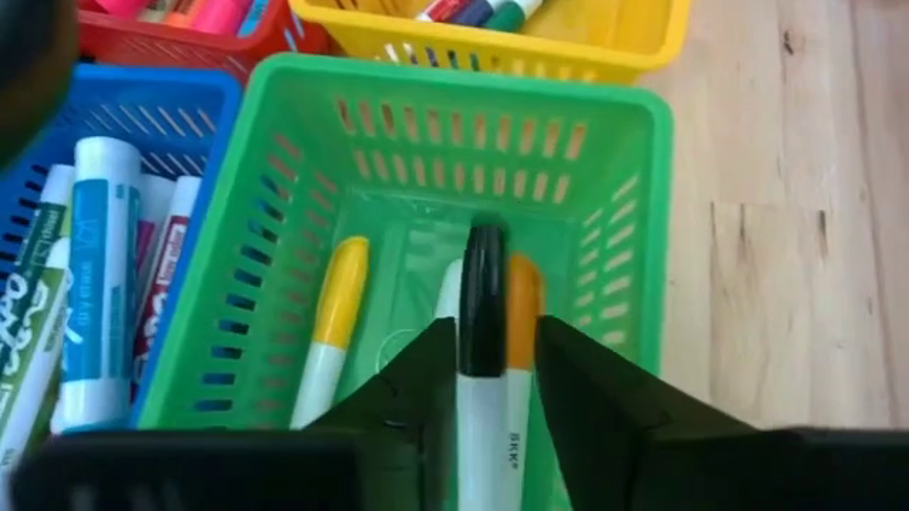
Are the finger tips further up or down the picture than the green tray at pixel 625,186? down
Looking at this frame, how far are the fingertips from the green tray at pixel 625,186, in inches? 2 inches
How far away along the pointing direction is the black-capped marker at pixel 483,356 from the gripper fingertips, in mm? 13 millimetres
